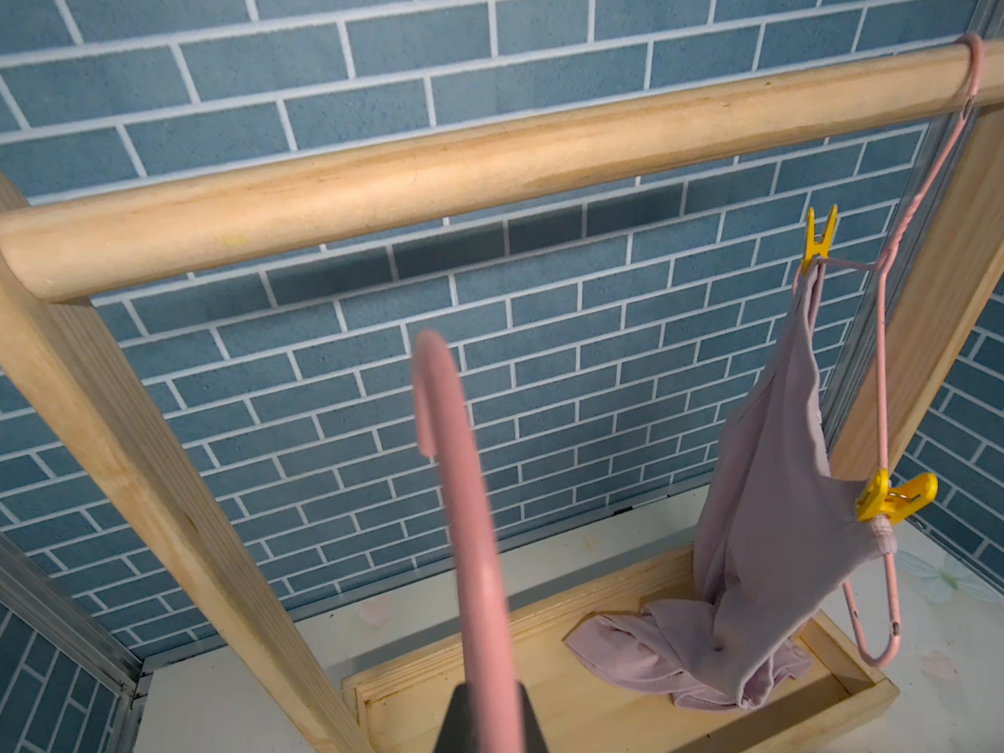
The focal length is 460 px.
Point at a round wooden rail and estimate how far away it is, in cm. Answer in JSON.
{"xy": [104, 242], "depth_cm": 15.4}
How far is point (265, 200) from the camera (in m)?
0.163
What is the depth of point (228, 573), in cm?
25.0
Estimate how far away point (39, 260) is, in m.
0.151
